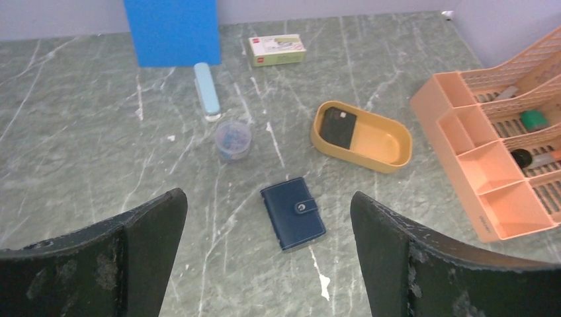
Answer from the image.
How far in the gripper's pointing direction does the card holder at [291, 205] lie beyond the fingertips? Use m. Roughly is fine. Around 0.16 m.
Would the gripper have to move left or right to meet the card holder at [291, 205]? Right.
